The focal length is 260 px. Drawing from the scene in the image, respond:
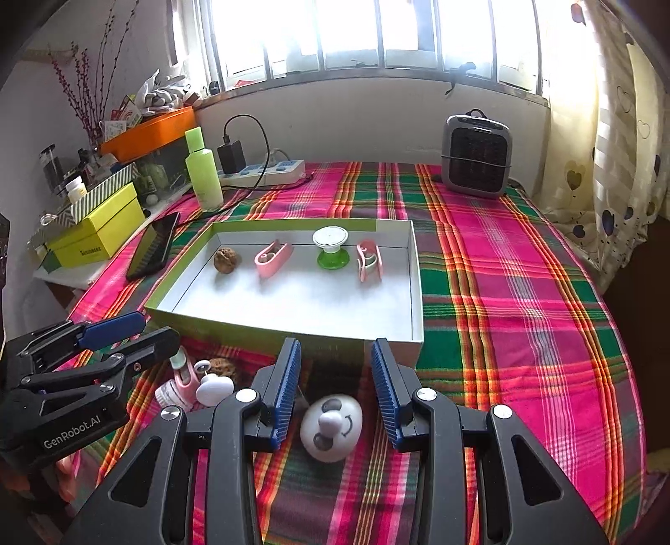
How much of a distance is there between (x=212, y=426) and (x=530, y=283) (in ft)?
0.967

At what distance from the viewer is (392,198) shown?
37.1cm

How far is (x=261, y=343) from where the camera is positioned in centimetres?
18.3

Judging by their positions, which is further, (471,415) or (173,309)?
(173,309)

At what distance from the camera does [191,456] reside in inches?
2.31

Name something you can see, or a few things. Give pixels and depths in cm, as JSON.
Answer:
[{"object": "black phone", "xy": [153, 247], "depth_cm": 32.7}, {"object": "grey heater", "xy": [477, 155], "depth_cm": 31.9}, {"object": "walnut", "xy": [226, 260], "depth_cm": 25.9}, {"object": "green-and-white spool", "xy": [331, 247], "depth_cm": 23.8}, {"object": "white panda-face egg", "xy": [331, 425], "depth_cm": 13.0}, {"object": "green bottle", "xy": [204, 172], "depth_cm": 36.7}]

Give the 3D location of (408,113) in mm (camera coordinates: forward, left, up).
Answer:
(485, -175, 387)

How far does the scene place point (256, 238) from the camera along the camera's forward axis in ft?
0.982

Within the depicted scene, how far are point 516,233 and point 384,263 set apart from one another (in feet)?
0.685

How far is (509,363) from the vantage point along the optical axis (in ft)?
0.526

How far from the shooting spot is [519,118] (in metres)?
0.409

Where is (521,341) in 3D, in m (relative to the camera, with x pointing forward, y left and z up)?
(0.172, -0.160, -0.050)

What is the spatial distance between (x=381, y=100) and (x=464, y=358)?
0.564 m

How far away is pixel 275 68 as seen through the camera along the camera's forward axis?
1.564ft

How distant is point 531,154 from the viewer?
1.509 ft

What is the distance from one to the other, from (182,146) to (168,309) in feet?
1.809

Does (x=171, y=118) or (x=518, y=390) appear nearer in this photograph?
(x=518, y=390)

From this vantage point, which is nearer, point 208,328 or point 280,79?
point 208,328
